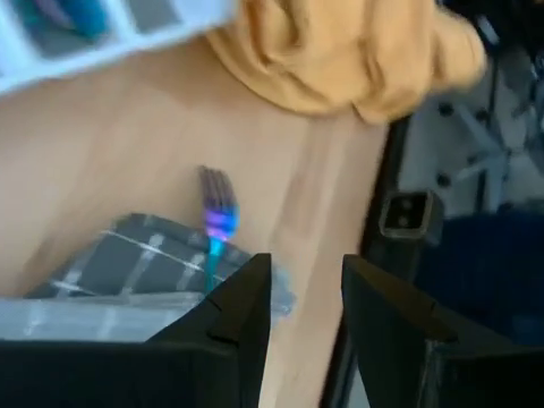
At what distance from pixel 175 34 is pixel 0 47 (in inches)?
3.67

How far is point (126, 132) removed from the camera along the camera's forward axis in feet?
0.747

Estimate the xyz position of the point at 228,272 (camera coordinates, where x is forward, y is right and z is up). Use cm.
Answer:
(24.3, -2.9, -4.6)

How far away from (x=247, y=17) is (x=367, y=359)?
21.8cm

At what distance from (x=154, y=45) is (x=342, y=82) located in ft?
0.532

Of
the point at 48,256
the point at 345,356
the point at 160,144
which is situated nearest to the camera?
the point at 48,256

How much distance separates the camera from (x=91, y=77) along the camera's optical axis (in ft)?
0.715

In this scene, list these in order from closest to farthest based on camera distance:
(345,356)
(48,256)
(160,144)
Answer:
1. (48,256)
2. (160,144)
3. (345,356)

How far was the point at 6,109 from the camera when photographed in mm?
191

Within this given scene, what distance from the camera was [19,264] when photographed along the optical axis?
0.188 meters

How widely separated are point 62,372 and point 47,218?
194 mm

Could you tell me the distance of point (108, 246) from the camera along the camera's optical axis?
0.656ft

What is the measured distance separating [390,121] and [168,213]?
261 mm

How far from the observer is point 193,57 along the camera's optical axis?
26.0 cm

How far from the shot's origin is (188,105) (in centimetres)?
25.4

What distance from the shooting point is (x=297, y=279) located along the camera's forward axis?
296 millimetres

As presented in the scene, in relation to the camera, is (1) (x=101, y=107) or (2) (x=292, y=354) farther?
(2) (x=292, y=354)

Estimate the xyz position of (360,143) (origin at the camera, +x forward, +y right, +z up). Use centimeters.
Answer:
(35.7, 8.6, 5.8)

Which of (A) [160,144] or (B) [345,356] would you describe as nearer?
(A) [160,144]

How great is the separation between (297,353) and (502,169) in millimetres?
2224

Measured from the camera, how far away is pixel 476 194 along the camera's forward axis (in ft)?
7.052

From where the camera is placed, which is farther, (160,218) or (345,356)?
(345,356)

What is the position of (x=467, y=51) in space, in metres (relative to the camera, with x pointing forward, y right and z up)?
(0.331, 0.174, 0.136)
